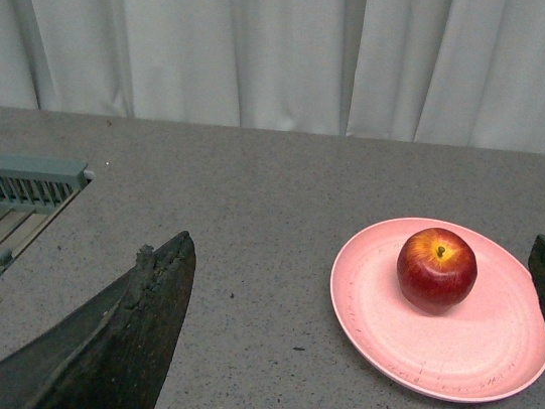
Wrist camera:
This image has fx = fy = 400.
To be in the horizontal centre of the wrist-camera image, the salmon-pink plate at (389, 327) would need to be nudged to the left.
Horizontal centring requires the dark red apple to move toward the left.
